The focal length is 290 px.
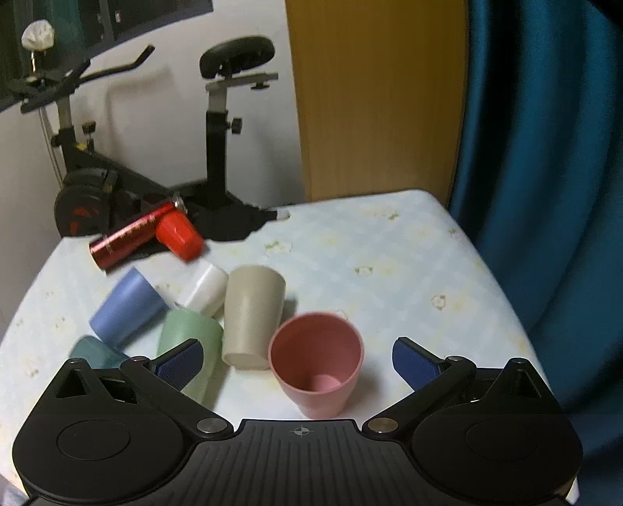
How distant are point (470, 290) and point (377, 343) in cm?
16.7

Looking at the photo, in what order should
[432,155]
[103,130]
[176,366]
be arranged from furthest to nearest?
1. [103,130]
2. [432,155]
3. [176,366]

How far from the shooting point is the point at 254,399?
0.972 feet

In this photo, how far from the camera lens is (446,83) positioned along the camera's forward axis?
409 mm

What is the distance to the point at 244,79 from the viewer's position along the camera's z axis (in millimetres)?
667

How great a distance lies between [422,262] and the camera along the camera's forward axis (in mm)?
421

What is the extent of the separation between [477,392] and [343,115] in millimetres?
482

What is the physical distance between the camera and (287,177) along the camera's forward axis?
1137 millimetres

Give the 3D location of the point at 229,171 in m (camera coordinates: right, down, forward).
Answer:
(-0.311, -0.394, 1.084)

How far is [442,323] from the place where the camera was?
0.341m

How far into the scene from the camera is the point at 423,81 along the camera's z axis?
40.8 cm

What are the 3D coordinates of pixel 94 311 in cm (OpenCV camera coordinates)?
(-36.6, 7.1, 40.0)

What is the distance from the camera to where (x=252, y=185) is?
1.143 metres

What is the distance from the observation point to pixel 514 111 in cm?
36.7

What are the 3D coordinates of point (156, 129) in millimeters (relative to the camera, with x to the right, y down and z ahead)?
(-566, -527, 897)

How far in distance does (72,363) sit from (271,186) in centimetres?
114.9

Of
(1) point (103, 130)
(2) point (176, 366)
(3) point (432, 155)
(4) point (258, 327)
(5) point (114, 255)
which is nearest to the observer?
(2) point (176, 366)

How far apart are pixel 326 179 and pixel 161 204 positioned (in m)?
0.319

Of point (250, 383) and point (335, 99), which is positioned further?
point (335, 99)

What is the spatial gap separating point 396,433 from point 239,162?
1.140 m

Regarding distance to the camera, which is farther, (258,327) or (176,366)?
(258,327)

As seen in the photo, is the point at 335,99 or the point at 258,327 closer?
the point at 258,327

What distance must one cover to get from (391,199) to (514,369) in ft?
1.692
